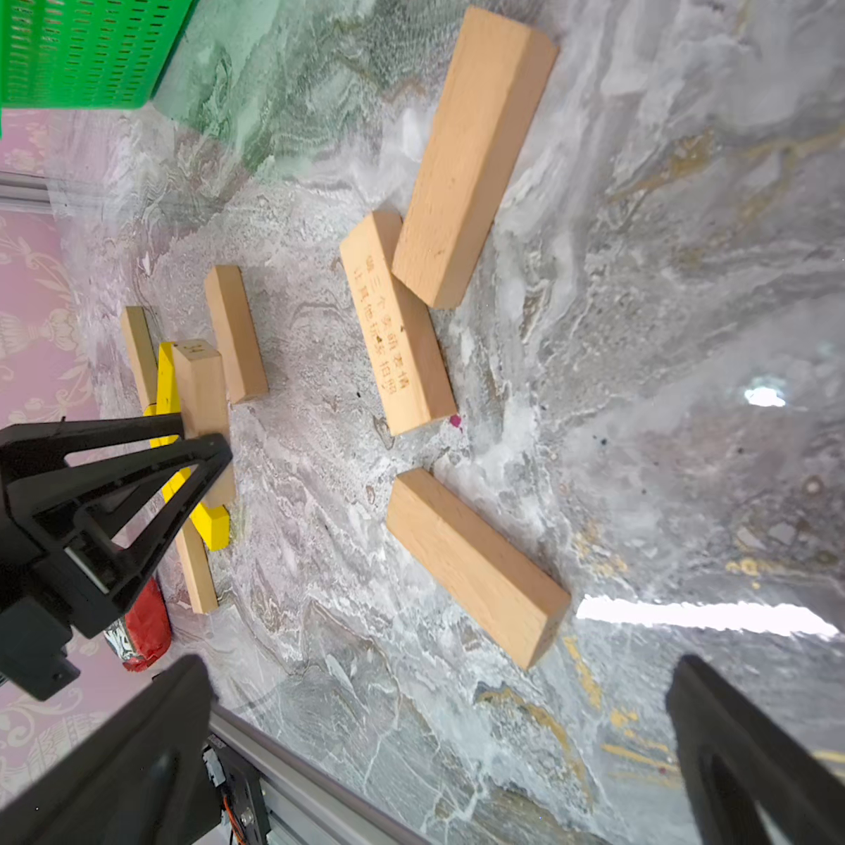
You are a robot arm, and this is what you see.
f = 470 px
| fingertip offset to the wooden block at pixel (x=505, y=54) | 1.8cm right, then 11.1cm up, then 8.7cm forward |
| the green basket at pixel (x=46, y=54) sideways distance from gripper | 21.5cm left |
| the green basket distance along gripper axis | 25.0cm |
| Wrist-cam up/down from the gripper's centerline toward the green basket | up |
